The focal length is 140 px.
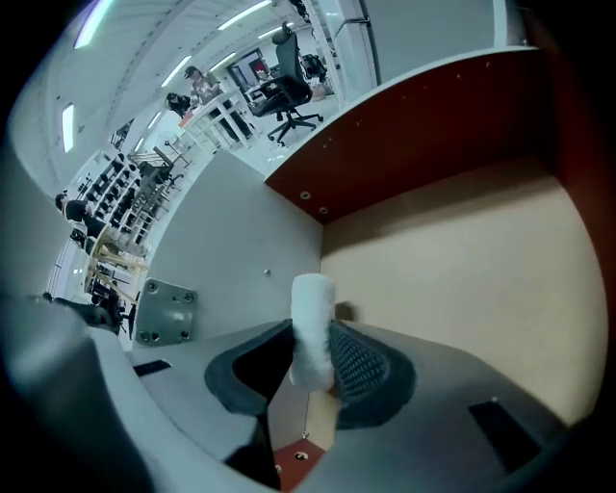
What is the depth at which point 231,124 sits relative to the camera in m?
1.45

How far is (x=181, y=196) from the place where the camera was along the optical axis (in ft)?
7.41

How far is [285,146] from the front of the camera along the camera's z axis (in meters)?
1.42

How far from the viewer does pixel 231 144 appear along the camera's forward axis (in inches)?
88.27

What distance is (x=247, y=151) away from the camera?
1775 millimetres

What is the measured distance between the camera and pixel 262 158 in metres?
1.50
